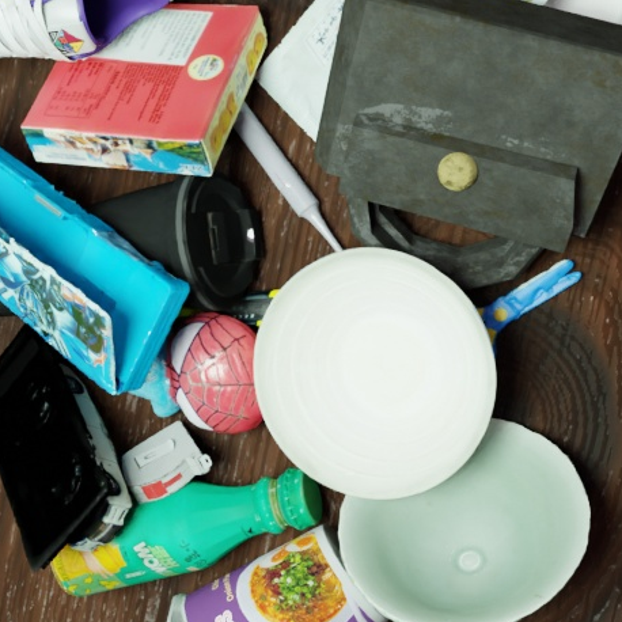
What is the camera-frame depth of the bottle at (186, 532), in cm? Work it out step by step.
Edges: (55, 580), (314, 481)
Physical size across the view ≈ 21.1 cm
Size in pixels = √((314 - 55)² + (580 - 481)²) = 277 px
Focal length ≈ 1250 px
Distance from the camera = focal length · physical size / size in pixels = 1250 · 21.1 / 277 = 95.2 cm
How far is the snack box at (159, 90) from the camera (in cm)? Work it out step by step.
Edges: (38, 92), (248, 92)
Physical size across the view ≈ 15.6 cm
Size in pixels = 248 - 38 = 210 px
Distance from the camera = focal length · physical size / size in pixels = 1250 · 15.6 / 210 = 92.9 cm
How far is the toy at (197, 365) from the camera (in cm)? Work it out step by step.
Edges: (132, 393), (255, 393)
Physical size across the view ≈ 9.3 cm
Size in pixels = 255 - 132 = 123 px
Distance from the camera = focal length · physical size / size in pixels = 1250 · 9.3 / 123 = 94.5 cm
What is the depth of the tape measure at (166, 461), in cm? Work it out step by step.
Edges: (134, 499), (208, 455)
Physical size across the view ≈ 6.5 cm
Size in pixels = √((208 - 134)² + (499 - 455)²) = 86 px
Distance from the camera = focal length · physical size / size in pixels = 1250 · 6.5 / 86 = 94.5 cm
